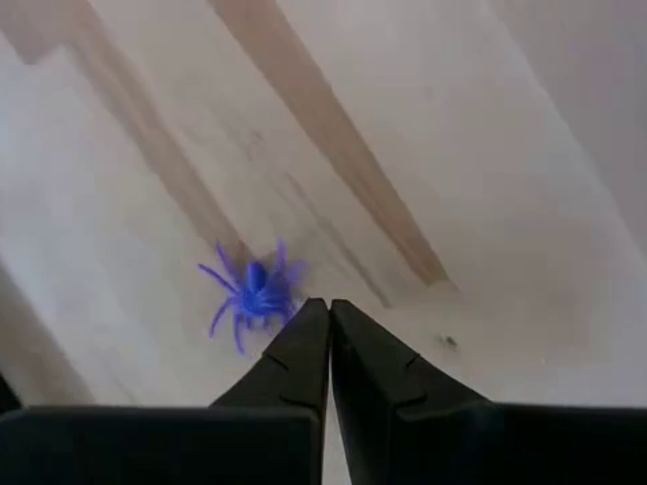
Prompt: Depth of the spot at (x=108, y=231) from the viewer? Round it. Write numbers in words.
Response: twelve centimetres

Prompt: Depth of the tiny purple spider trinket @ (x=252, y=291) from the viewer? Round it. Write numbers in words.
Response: twelve centimetres

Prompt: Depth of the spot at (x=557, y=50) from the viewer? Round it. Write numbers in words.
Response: eleven centimetres

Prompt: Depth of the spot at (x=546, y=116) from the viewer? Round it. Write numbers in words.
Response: eleven centimetres

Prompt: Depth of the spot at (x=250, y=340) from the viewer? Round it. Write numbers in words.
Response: thirteen centimetres

